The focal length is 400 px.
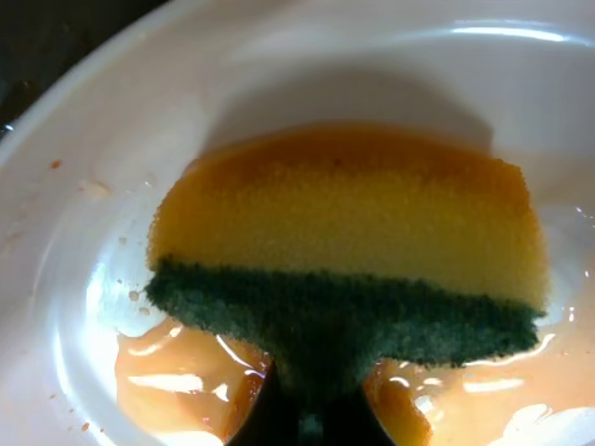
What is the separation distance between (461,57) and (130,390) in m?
0.104

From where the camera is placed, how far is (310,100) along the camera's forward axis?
6.8 cm

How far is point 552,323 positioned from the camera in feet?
0.297

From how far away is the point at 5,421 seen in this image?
9.7cm

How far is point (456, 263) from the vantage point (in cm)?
7.4

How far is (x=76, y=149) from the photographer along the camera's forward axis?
7.0 centimetres

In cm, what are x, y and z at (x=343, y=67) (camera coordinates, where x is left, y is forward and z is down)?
(-0.7, 6.4, -2.5)

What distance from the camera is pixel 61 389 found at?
0.099 m

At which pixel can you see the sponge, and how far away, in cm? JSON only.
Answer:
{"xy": [346, 242], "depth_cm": 7.1}

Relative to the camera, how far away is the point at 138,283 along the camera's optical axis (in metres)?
0.088

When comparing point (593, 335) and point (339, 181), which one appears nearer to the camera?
point (339, 181)

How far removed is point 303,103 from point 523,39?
0.119 feet

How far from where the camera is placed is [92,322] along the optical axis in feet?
0.304

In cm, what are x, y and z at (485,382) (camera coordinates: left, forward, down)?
(-4.8, 10.0, 4.1)

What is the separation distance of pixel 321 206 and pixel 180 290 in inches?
1.23
